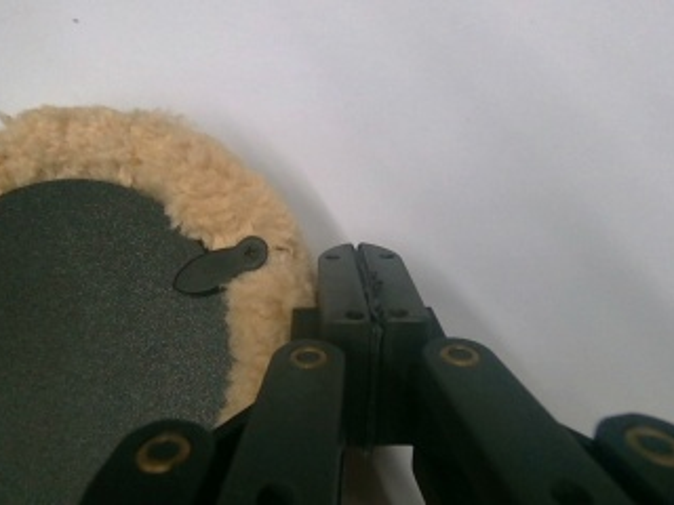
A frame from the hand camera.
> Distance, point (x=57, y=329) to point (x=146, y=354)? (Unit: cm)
1.8 centimeters
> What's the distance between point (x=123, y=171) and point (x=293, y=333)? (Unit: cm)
4.8 centimeters
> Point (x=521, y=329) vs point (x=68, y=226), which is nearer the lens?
Point (x=68, y=226)
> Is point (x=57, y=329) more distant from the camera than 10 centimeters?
No
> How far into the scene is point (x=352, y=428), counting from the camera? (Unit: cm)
7.9 centimeters
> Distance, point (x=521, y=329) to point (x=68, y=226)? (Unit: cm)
10.5 centimeters
